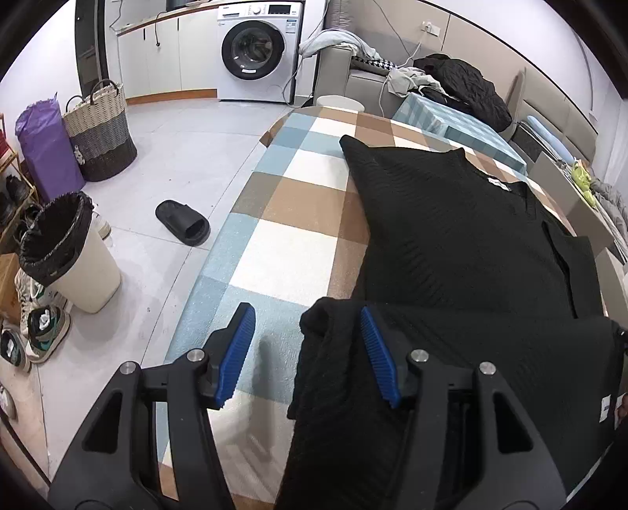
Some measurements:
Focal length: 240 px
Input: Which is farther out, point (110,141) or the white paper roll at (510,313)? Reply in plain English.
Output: I can't find the white paper roll in this picture.
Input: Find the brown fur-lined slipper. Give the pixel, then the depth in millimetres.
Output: I don't see the brown fur-lined slipper anywhere in the frame.
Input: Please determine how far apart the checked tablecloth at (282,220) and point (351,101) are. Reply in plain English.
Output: About 1409 mm, straight-line.
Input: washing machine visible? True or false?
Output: True.
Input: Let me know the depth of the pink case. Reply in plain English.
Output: I can't see the pink case here.
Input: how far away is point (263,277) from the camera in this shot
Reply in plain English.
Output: About 157 mm from the camera.
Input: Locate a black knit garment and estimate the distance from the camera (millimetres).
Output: (463,231), 200 mm
